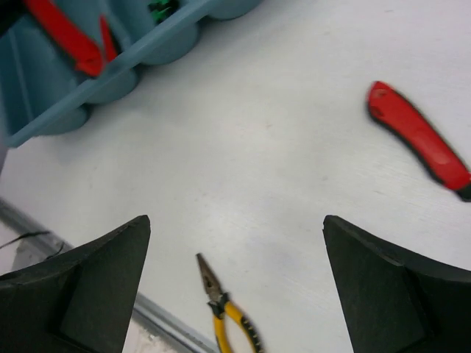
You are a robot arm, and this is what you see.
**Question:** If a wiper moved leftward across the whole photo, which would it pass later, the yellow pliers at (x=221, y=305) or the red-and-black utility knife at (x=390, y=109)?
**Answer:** the yellow pliers

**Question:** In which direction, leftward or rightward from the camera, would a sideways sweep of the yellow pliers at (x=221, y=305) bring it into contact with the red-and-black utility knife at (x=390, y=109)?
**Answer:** rightward

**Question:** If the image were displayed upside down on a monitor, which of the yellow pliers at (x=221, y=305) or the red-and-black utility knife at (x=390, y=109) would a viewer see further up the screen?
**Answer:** the yellow pliers

